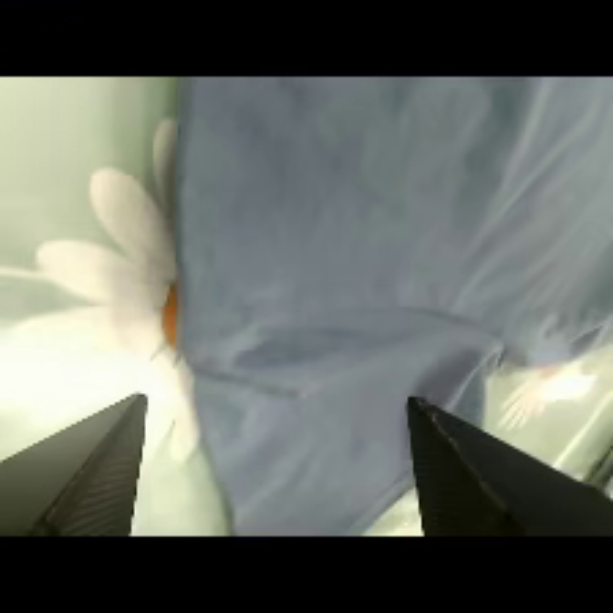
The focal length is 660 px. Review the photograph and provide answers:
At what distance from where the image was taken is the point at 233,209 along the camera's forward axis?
18.4 centimetres

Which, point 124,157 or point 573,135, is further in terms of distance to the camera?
point 573,135

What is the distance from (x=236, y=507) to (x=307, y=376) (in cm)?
6.5

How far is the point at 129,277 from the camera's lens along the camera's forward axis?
0.572 feet

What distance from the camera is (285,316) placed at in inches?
8.98

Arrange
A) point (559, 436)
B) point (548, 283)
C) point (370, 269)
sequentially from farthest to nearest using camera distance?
point (559, 436) > point (548, 283) > point (370, 269)

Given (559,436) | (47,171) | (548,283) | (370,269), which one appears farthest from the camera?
(559,436)

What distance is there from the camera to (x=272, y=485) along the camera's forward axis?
279 millimetres

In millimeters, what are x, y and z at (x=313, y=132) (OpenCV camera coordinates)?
(8, -53, 190)

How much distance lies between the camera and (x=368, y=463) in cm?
32.8

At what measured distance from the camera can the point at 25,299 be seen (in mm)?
158

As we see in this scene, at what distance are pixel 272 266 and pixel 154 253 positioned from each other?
1.77 inches

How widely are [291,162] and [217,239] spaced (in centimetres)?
3.1

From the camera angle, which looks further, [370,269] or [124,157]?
[370,269]

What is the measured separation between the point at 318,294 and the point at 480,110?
3.54 inches

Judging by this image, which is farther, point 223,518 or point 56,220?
point 223,518

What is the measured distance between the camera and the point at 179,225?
0.174m

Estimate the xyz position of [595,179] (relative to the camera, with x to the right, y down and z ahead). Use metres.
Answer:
(0.155, -0.069, 0.330)

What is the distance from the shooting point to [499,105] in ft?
0.811

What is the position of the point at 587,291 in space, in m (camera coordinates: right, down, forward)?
(0.183, -0.016, 0.400)

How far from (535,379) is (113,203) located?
340 mm

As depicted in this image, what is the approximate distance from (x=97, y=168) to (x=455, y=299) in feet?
0.633

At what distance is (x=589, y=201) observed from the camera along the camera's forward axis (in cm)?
33.8
